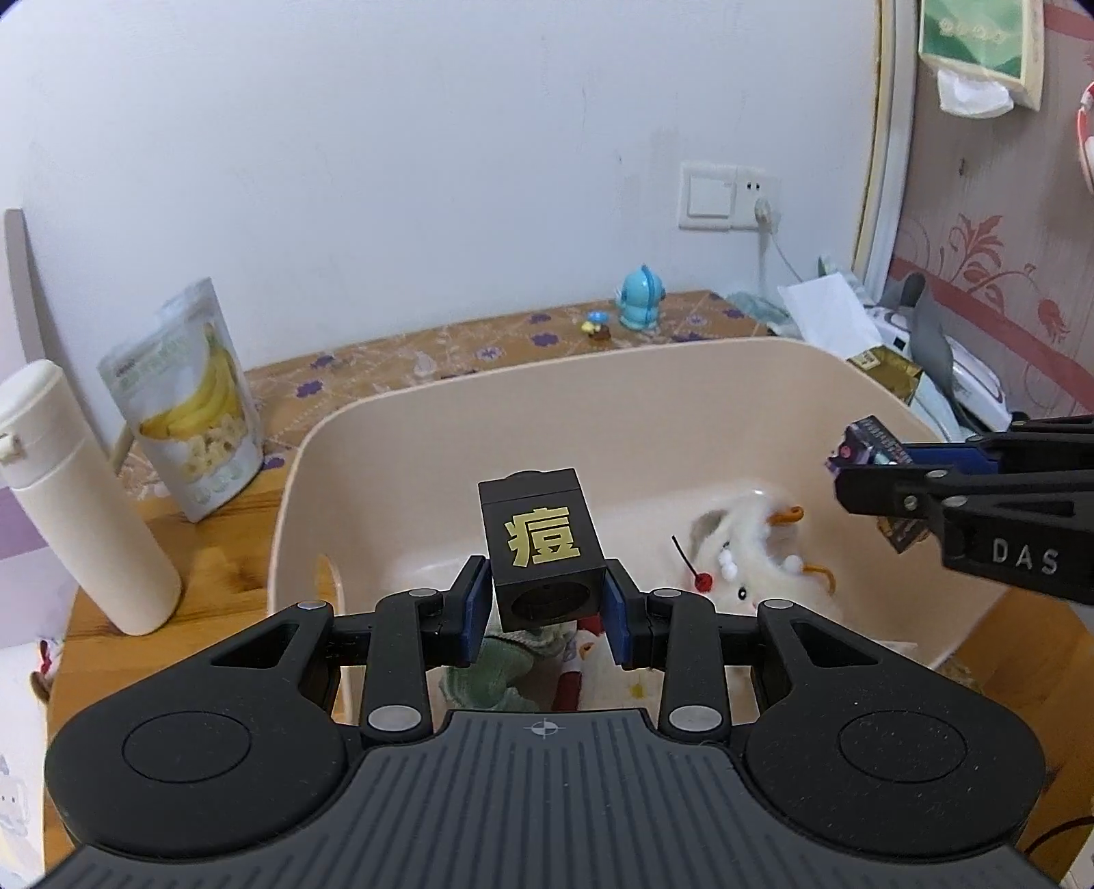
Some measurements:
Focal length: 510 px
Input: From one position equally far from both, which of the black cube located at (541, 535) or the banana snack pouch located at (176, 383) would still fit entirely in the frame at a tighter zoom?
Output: the black cube
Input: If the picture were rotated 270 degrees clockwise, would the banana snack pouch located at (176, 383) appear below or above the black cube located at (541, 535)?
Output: below
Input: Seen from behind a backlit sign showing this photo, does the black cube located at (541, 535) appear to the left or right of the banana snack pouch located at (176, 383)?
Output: left
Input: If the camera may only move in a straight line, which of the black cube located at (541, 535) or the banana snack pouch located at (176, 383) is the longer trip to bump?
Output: the banana snack pouch
